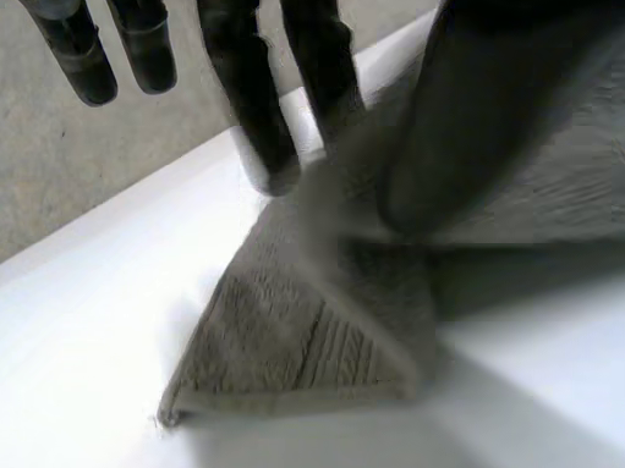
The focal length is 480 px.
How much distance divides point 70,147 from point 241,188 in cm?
29.7

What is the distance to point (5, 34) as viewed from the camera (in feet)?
1.80

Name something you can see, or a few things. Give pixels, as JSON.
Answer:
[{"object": "towel", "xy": [299, 340]}]

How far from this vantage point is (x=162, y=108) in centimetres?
64.5

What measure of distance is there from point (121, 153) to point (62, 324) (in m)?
0.35

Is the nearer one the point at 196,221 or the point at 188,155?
the point at 196,221

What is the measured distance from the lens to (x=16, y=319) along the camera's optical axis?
0.37 metres

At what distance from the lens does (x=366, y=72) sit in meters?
0.65

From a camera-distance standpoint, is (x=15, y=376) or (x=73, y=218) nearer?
(x=15, y=376)

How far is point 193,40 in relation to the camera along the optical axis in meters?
0.64

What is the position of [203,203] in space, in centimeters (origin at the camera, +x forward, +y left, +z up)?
(46.2, 10.5, 3.0)

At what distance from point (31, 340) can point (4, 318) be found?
0.213ft

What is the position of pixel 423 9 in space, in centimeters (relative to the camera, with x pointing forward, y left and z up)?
(78.7, -18.3, 37.1)

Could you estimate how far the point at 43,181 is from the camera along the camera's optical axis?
604 millimetres

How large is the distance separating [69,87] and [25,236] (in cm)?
20.1

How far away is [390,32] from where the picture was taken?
76.7 centimetres

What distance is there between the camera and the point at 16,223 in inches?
23.71
